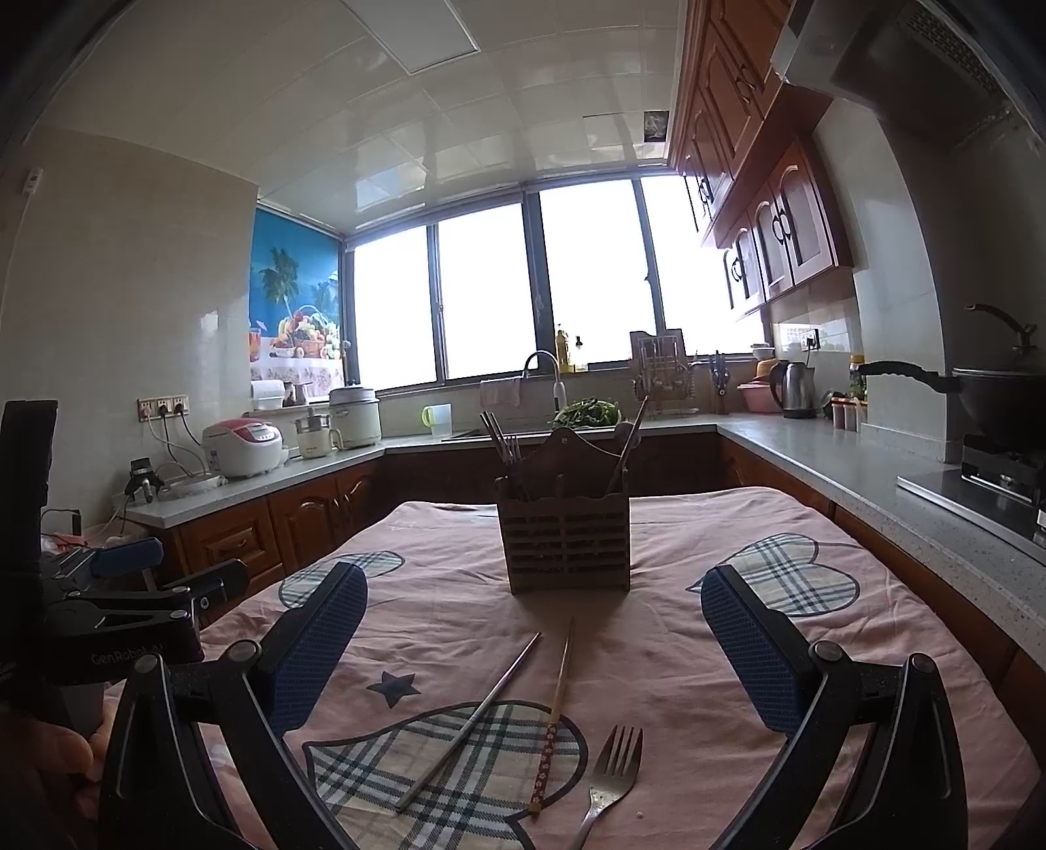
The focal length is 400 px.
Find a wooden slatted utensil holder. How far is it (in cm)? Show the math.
Location: (566, 540)
Endpoints: (560, 429), (566, 588)
Apparent span = √((566 − 560)² + (588 − 429)²) = 159 px
True span ≈ 19.0 cm
Distance = focal length × true span ÷ apparent span = 400 × 19.0 ÷ 159 = 47.8 cm
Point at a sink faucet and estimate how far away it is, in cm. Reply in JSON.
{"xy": [559, 390], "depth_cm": 196.7}
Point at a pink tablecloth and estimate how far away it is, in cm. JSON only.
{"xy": [654, 654], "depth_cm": 30.4}
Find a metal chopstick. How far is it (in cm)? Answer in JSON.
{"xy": [474, 716], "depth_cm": 24.9}
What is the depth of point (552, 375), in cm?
207.2
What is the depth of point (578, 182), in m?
2.039
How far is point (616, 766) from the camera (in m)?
0.189
